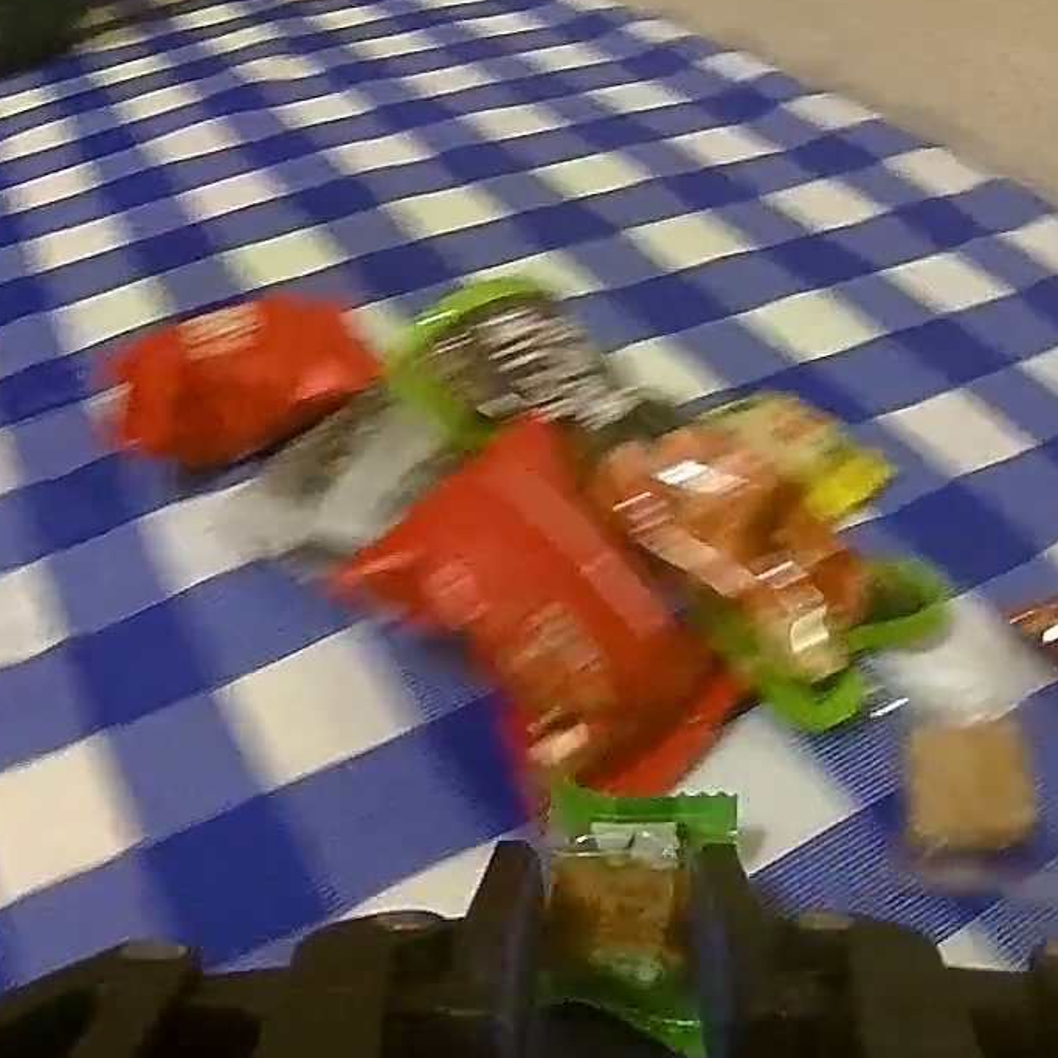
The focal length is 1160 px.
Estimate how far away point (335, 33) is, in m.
0.483
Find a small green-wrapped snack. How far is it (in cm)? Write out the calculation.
Location: (619, 855)
Edges: (627, 1022), (644, 798)
Span in the image = sqrt((644 - 627)^2 + (1022 - 798)^2) = 225 px
True span: about 3.0 cm
Depth = focal length * true span / span in the image = 1160 * 3.0 / 225 = 15.5 cm
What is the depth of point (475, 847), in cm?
18.6
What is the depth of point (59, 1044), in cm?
7.9
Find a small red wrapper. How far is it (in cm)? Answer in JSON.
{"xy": [224, 387], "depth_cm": 24.4}
